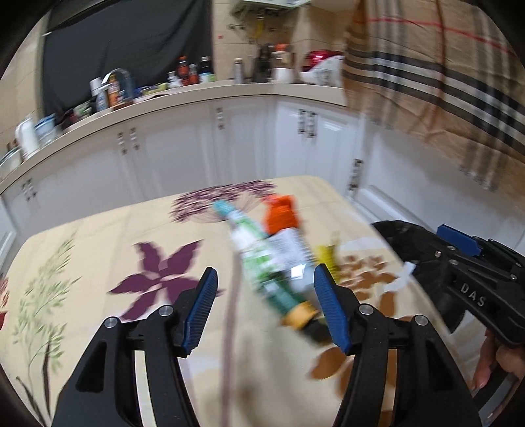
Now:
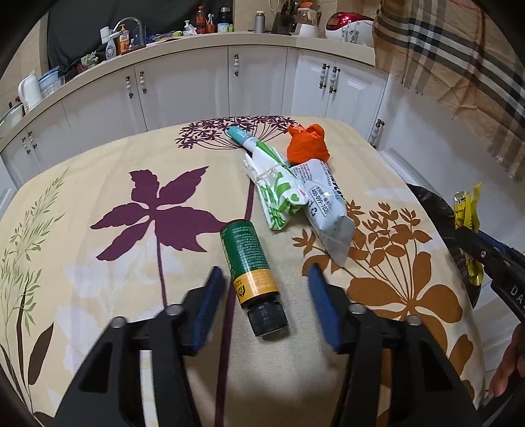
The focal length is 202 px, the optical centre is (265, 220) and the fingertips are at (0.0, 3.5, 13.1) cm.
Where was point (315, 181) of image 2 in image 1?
[287, 252]
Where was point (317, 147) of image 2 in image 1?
[289, 219]
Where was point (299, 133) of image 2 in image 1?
[274, 208]
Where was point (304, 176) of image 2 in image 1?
[279, 247]
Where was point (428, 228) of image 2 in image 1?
[395, 268]
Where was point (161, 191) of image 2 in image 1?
[164, 264]
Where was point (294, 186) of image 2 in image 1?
[269, 259]
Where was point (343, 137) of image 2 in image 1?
[317, 195]
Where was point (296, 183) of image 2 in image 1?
[271, 256]
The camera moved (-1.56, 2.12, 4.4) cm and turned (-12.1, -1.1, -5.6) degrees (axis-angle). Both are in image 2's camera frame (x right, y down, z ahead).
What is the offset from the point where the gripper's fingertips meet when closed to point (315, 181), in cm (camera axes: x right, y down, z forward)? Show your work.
Match in image 1: (287, 252)
Lens distortion: small
With the camera's turn undone = (287, 252) rotated by (12.1, 1.1, 5.6) degrees = (290, 211)
Parallax in y = 211 - 181 = 30 px
Pixels from centre = 211 - 220 = -9 px
Depth = (focal length · move down - pixels from centre · move ahead) / parallax = (202 · 2.12 - (-9) · 4.4) / 30 = (428.24 - (-39.6)) / 30 = 467.84 / 30 = 15.6 cm
Right of the camera ≈ 4.0 cm
Down from the camera ≈ -3.1 cm
Offset = (right, down, depth) - fingertips = (4.0, -3.1, 15.6) - (0.0, 3.5, 13.1) = (4.0, -6.6, 2.5) cm
Is that point where the fingertips would close? no
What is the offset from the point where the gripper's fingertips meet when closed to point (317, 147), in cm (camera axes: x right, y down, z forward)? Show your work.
Match in image 1: (289, 219)
Lens distortion: too large to triangulate
Estimated depth ≈ 17.6 cm
Right of the camera ≈ 4.8 cm
Down from the camera ≈ -6.8 cm
Offset = (right, down, depth) - fingertips = (4.8, -6.8, 17.6) - (0.0, 3.5, 13.1) = (4.8, -10.3, 4.5) cm
Is that point where the fingertips would close? no
